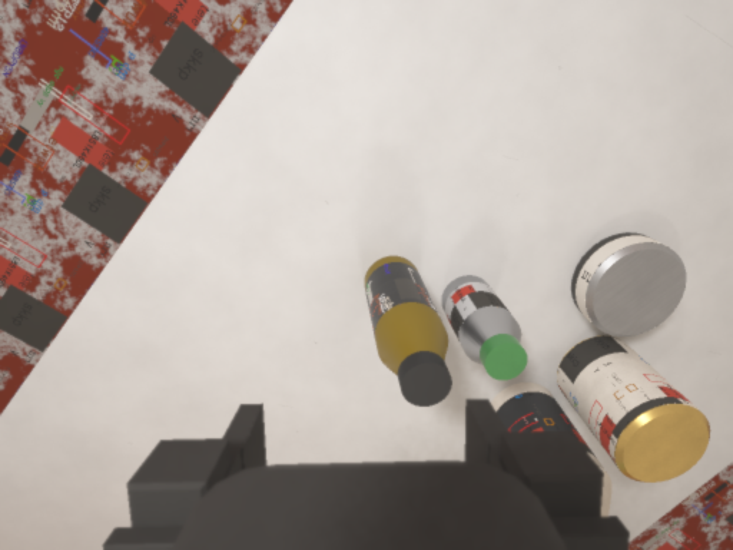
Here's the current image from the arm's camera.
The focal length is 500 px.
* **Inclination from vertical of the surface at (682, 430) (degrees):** 90
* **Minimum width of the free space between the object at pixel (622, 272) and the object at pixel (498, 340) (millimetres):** 69
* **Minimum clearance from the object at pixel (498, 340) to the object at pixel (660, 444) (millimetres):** 90
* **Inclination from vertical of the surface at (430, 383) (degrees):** 90
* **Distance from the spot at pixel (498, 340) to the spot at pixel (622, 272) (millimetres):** 135
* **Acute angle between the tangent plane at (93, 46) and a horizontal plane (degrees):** 0
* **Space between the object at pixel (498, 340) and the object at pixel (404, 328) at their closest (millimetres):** 22
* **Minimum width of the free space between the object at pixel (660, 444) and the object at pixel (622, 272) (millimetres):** 14
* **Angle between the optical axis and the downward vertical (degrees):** 23
